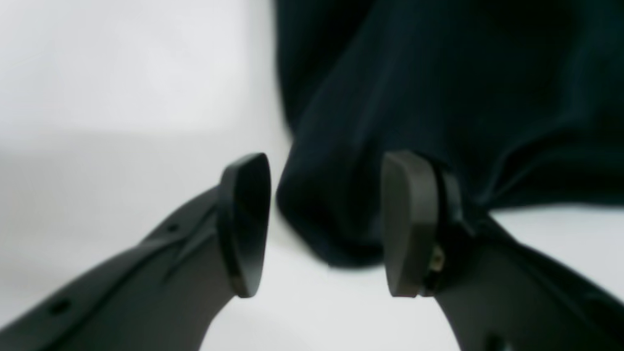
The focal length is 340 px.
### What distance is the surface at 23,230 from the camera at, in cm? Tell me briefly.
Along the camera's viewing axis, the surface at 23,230 is 21.9cm out.

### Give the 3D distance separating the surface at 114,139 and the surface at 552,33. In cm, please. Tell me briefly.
A string stretched from the surface at 114,139 to the surface at 552,33 would measure 21.9cm.

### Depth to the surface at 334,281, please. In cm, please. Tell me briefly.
The surface at 334,281 lies at roughly 18.0cm from the camera.

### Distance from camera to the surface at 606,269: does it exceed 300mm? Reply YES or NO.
NO

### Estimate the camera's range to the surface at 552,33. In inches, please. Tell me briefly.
The camera is separated from the surface at 552,33 by 5.0in.

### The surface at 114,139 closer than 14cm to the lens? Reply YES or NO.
NO

